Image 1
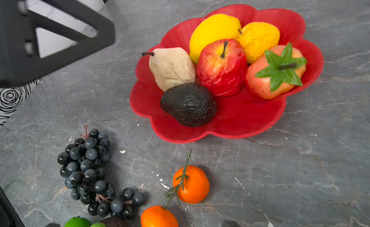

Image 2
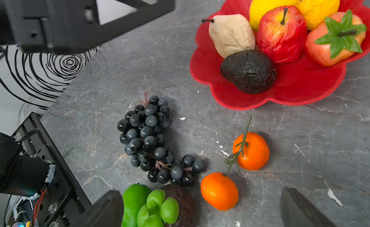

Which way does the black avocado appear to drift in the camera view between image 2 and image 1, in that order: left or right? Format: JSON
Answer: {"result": "left"}
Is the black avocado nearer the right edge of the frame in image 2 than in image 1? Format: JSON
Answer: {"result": "yes"}
